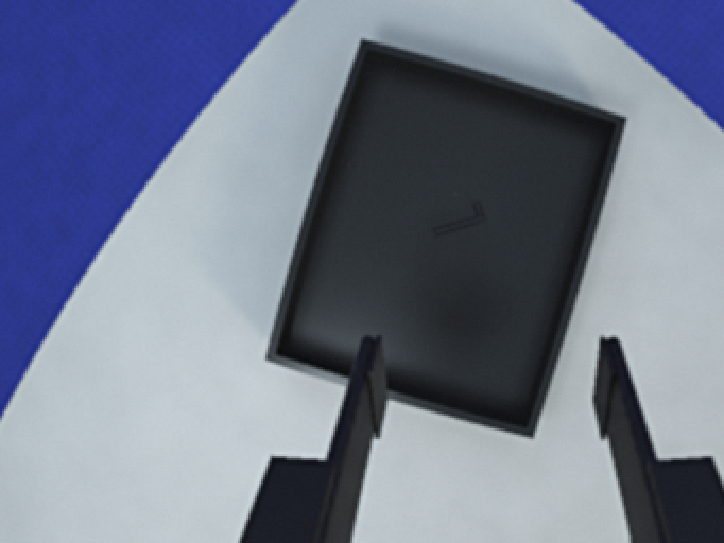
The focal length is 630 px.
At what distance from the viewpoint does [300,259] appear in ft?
1.366

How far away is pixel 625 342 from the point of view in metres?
0.421

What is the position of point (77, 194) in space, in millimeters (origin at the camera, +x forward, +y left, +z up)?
(1170, 571, 146)

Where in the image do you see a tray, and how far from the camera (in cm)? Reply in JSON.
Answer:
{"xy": [459, 285], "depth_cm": 43.3}

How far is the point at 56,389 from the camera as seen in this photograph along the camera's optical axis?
48.5 centimetres

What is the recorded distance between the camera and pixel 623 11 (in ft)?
3.324

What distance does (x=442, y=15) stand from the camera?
0.432 meters

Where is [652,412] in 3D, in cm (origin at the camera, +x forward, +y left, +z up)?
(41.9, -21.0, -10.6)

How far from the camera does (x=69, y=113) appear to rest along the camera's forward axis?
116.9cm

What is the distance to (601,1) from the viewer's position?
1018 mm

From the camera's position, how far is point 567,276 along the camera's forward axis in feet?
1.348
